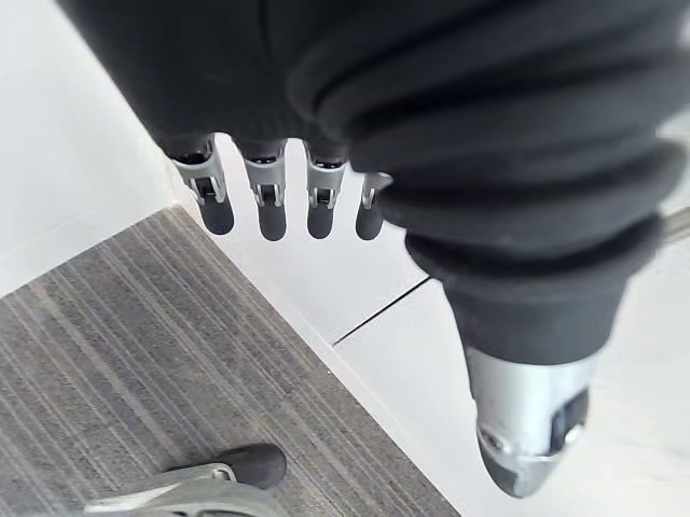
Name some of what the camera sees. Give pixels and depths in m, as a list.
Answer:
- grey striped floor (129,365): 0.556 m

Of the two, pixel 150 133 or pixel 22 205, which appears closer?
pixel 150 133

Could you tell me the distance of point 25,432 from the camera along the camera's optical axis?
1.607ft

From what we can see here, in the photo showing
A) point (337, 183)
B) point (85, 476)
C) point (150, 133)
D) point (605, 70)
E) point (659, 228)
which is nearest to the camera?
point (605, 70)

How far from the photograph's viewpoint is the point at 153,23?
2.15 inches

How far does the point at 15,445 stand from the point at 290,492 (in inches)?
16.66

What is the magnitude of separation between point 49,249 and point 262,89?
2.121 feet

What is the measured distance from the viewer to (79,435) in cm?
50.7

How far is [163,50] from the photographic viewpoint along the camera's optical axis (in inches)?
2.37

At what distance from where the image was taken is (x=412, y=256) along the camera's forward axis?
0.073m

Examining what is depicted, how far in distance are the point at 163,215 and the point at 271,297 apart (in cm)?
26.8

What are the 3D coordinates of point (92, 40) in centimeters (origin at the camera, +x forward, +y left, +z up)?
(6.1, 4.9, 4.3)

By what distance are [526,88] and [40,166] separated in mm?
533

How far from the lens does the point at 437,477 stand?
1.915 feet

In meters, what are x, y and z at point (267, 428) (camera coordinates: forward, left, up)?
(0.579, 0.149, -0.284)

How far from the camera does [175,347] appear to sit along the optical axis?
1.909 feet

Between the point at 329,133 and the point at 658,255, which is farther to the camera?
the point at 658,255

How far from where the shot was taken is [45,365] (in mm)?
526
